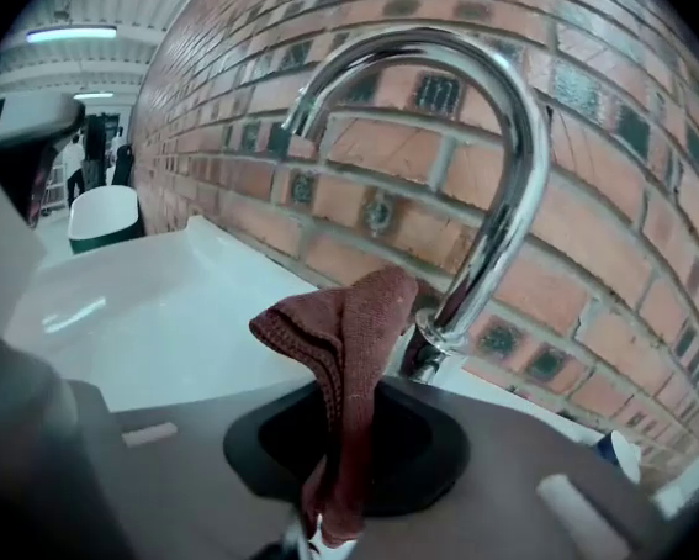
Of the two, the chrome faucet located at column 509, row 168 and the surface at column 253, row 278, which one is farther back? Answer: surface at column 253, row 278
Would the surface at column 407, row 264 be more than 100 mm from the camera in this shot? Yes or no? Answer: Yes
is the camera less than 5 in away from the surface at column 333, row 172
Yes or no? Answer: No
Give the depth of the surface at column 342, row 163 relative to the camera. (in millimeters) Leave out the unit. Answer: 174
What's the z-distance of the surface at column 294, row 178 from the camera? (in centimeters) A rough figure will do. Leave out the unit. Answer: 21
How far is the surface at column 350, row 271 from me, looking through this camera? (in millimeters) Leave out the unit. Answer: 206
